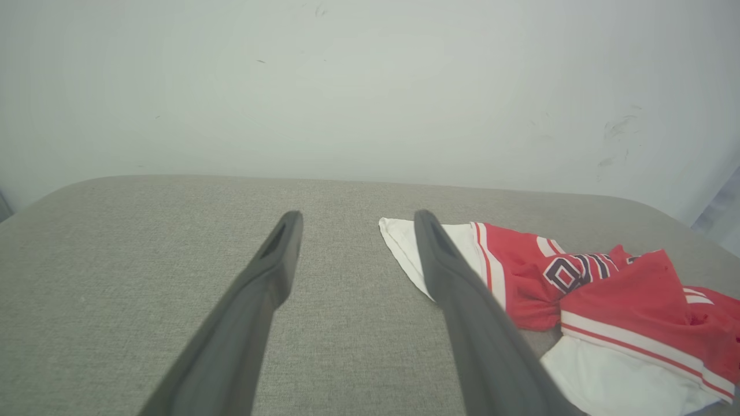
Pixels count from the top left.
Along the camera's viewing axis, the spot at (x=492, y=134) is 647 mm out.
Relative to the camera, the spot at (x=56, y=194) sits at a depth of 381 mm.
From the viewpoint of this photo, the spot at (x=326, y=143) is 611 mm away.
